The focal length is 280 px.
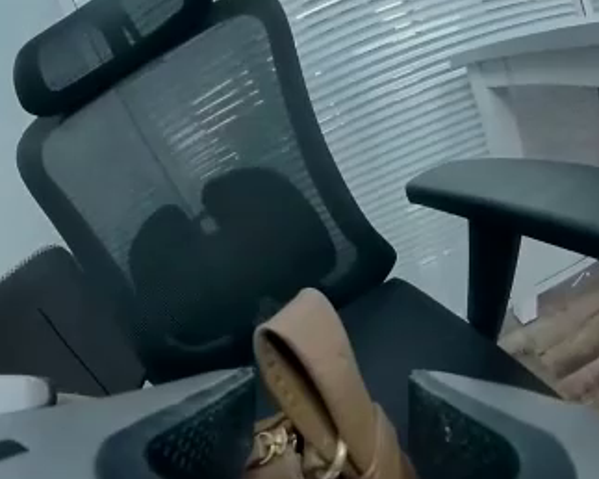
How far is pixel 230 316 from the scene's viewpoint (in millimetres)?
446

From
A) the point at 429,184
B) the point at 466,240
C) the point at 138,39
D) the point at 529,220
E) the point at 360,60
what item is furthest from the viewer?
the point at 466,240

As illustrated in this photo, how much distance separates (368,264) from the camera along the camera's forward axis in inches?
18.10

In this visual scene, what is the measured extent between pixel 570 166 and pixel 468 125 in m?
0.41

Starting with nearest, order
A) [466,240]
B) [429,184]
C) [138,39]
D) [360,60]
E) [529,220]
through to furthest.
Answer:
[529,220]
[429,184]
[138,39]
[360,60]
[466,240]

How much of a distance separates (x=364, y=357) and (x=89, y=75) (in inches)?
24.71

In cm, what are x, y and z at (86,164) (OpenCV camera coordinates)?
(-36.4, -12.3, 41.0)

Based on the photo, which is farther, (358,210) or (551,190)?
(358,210)

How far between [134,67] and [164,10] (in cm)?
10.6

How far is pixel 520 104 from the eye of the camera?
0.41m

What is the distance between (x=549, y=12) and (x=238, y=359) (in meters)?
0.97

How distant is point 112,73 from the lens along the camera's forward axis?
0.39 metres

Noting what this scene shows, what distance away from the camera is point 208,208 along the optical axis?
416mm

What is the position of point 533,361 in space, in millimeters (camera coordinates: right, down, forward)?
(611, 332, 571)

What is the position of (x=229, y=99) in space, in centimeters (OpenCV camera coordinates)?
(-11.1, -21.5, 40.0)

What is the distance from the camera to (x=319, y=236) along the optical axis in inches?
17.00

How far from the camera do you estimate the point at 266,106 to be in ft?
1.32

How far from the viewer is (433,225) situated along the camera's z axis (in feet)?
1.95

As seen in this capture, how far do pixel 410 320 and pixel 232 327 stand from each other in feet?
0.92

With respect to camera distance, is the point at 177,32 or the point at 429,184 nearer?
the point at 429,184

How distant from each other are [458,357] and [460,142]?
0.44 meters

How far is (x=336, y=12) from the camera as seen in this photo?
1.408 feet
